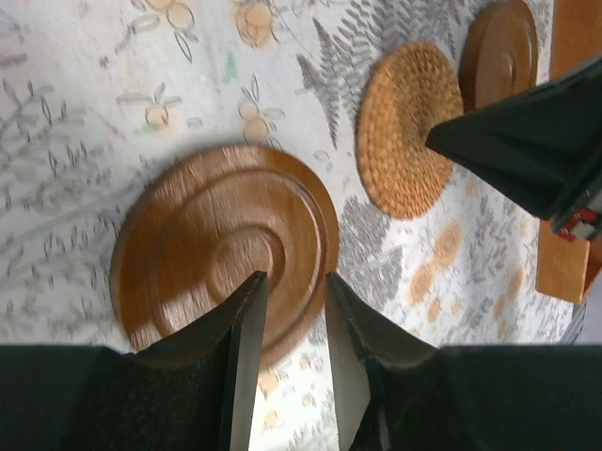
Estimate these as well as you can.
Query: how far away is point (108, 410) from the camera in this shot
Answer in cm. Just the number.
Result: 3.5
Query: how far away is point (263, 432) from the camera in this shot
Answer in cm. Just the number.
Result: 20.4
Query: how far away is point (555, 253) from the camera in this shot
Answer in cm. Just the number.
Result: 42.7
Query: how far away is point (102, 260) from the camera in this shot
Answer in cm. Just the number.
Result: 13.2
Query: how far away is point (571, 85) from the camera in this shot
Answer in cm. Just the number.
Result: 16.0
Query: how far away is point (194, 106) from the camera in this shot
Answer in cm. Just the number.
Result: 14.1
